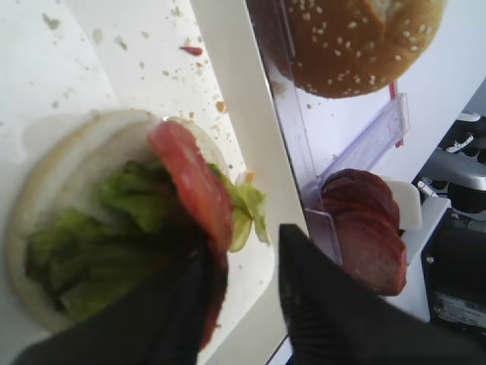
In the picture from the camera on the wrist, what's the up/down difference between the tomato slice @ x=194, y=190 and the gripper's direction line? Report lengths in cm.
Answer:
Up: 2.5 cm.
